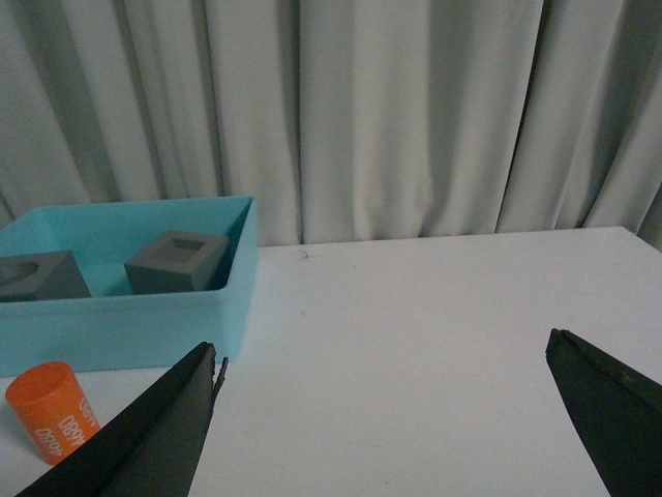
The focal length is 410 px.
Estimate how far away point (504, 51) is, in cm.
51.9
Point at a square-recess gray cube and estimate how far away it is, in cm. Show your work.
Pixel: (182, 261)
Endpoints: (124, 264), (222, 258)
Size in pixels = sqrt((222 - 124)^2 + (264 - 258)^2) = 98 px
Physical size: about 11.2 cm
Distance = focal length * physical size / size in pixels = 410 * 11.2 / 98 = 46.9 cm
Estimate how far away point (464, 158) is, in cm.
61.0
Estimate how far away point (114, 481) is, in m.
0.062
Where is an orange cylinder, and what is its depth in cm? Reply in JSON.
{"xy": [47, 399], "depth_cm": 32.7}
